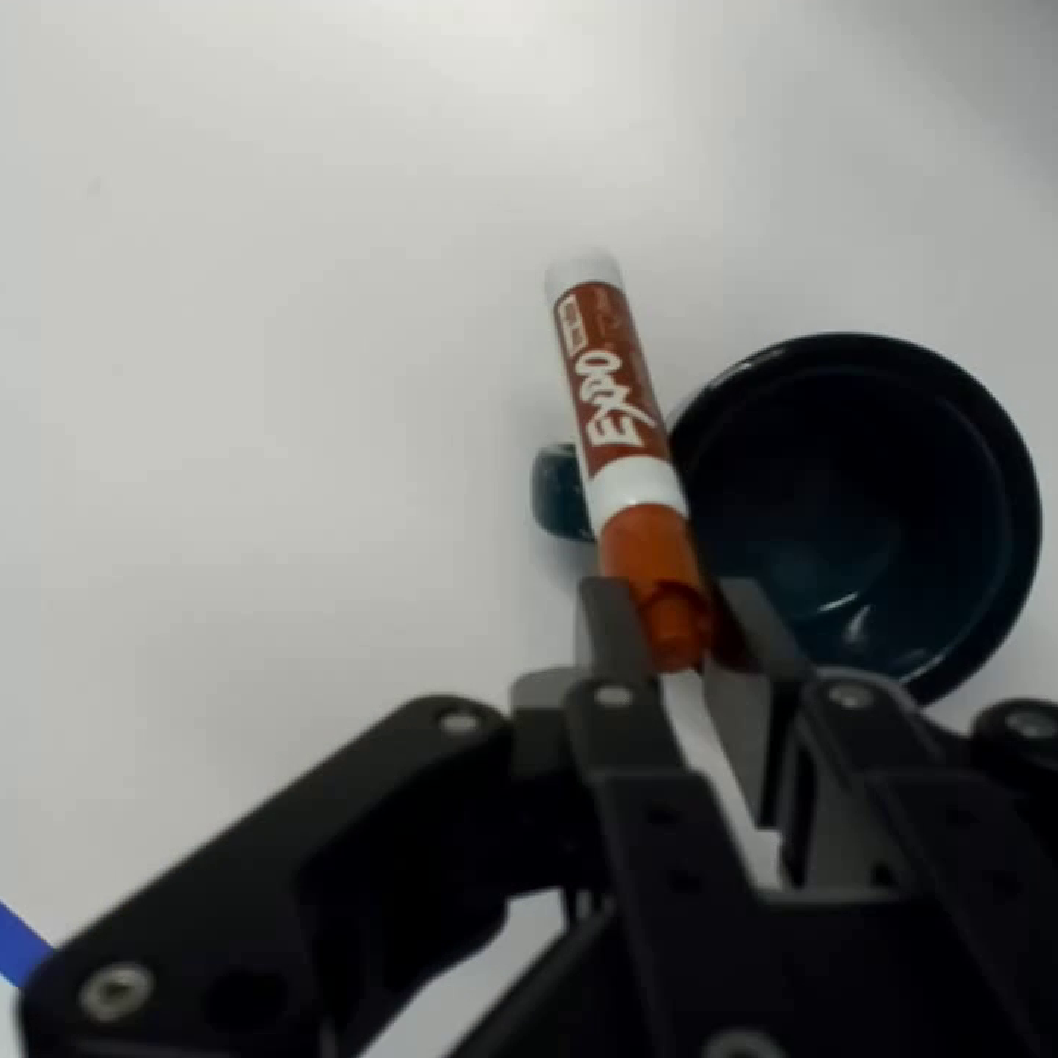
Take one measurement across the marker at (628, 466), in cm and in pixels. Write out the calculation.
Physical span ≈ 1.7 cm
Edges: (582, 479), (670, 456)
Span in pixels = √((670 - 582)² + (479 - 456)²) = 91 px
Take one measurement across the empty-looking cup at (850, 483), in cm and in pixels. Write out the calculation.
Physical span ≈ 9.9 cm
Edges: (720, 374), (1013, 619)
Span in pixels = √((1013 - 720)² + (619 - 374)²) = 382 px
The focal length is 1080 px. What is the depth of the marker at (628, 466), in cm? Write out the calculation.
Depth = focal length × physical span / span in pixels = 1080 × 1.7 / 91 = 20.2 cm
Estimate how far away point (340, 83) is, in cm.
36.6
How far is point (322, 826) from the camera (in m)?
0.10
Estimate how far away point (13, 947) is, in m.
0.42
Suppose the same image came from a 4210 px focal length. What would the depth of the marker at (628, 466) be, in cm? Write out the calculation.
Depth = focal length × physical span / span in pixels = 4210 × 1.7 / 91 = 78.6 cm
